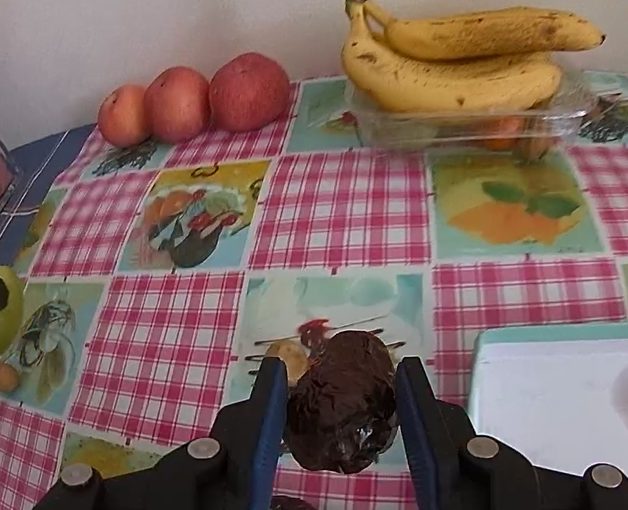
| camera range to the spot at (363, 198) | 30.0 centimeters |
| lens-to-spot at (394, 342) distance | 23.5 centimeters |
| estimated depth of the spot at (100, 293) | 31.0 centimeters |
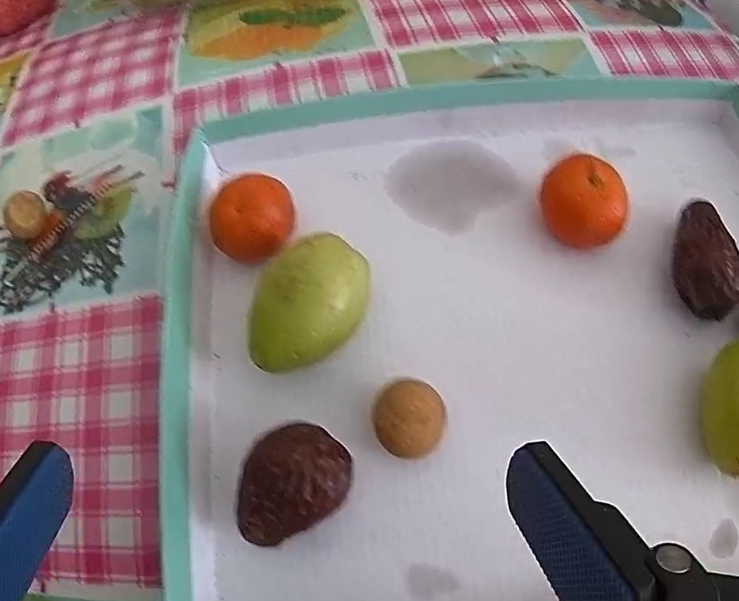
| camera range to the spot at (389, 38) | 27.4 centimeters |
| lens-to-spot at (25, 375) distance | 20.4 centimeters |
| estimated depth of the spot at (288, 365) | 17.7 centimeters |
